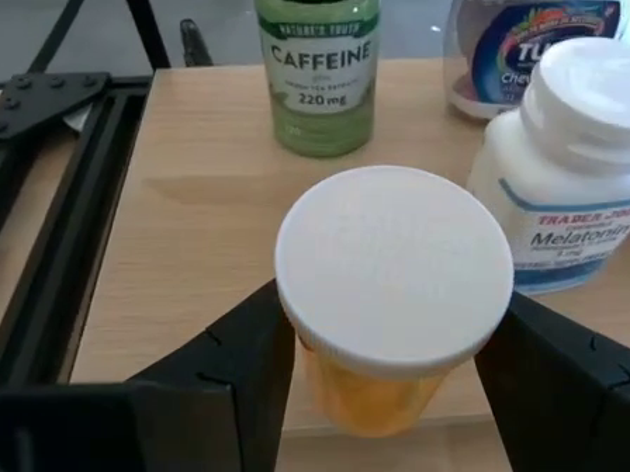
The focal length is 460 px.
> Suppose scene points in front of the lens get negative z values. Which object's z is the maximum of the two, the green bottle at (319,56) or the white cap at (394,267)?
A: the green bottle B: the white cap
B
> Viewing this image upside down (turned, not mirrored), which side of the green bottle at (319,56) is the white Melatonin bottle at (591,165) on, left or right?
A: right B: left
B
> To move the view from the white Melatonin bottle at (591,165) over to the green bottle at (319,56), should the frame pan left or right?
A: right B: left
B
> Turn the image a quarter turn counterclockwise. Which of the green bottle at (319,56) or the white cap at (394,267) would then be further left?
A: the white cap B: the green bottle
B
